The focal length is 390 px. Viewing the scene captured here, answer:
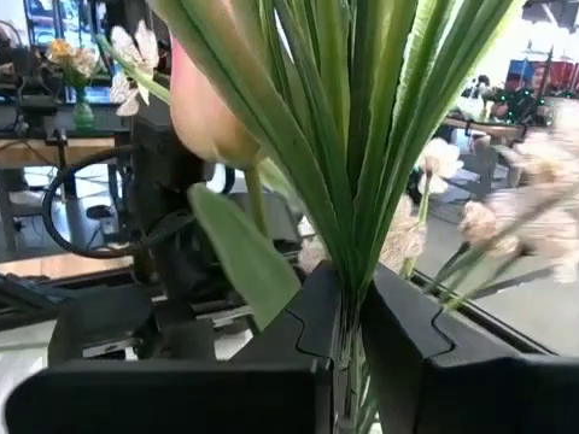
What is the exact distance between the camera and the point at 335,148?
0.296 ft

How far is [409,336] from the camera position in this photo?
6.5 cm

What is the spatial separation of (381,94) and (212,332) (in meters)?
0.195

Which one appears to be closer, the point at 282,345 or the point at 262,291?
the point at 282,345

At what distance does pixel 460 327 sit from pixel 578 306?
2.583 metres

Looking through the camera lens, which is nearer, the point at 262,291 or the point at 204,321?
the point at 262,291

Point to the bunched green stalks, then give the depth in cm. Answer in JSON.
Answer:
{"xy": [345, 258], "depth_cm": 9.6}

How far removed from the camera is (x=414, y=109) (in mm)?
85

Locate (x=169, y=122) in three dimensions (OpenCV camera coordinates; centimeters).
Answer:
(-6.8, -5.4, 22.9)

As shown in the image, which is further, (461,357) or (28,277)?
(28,277)

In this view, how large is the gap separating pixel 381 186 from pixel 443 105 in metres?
0.022

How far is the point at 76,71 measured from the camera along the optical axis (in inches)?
53.60

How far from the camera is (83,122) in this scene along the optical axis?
1.344 metres

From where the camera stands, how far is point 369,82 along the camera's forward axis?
0.087 meters

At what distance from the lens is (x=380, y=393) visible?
3.29 inches

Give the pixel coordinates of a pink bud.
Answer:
(215, 110)

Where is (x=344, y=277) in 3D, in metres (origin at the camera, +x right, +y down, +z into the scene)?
(0.013, 0.015, 0.095)

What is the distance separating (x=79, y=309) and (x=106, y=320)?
14 millimetres

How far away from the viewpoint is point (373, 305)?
0.085m
